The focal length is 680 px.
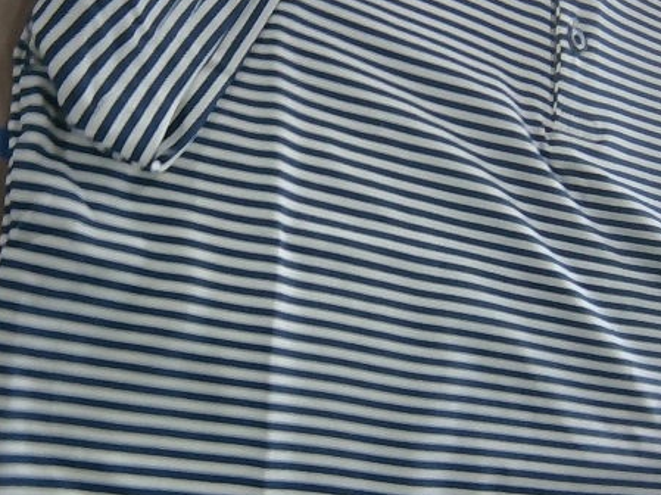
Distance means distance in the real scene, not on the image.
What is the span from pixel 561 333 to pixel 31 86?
0.714ft

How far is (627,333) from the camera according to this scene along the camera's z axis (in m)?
0.300

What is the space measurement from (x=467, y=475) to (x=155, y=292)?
0.131 meters

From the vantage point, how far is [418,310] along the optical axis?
256mm

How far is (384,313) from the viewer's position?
25.1 cm

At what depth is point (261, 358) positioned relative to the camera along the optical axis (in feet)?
0.745

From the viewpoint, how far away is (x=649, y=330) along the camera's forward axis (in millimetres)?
305

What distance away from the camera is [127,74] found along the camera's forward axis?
215 mm

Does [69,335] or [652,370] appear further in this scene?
[652,370]

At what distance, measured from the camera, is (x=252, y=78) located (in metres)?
0.244

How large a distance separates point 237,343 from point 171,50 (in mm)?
100

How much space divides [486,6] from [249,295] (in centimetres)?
16.6

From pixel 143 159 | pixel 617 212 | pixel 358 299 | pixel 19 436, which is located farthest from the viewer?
pixel 617 212

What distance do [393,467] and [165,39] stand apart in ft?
0.545

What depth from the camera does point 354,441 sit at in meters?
0.236

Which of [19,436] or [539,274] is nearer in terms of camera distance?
[19,436]

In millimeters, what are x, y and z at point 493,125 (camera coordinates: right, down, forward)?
(67, -50, 284)

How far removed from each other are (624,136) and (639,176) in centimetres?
1.9

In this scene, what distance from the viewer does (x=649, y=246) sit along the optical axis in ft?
1.015

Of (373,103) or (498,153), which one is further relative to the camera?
(498,153)

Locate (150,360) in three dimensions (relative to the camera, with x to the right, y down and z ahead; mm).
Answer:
(-56, 35, 212)

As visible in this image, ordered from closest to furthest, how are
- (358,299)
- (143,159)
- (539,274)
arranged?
(143,159) → (358,299) → (539,274)

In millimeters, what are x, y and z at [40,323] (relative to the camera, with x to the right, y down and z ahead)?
(-86, 23, 200)
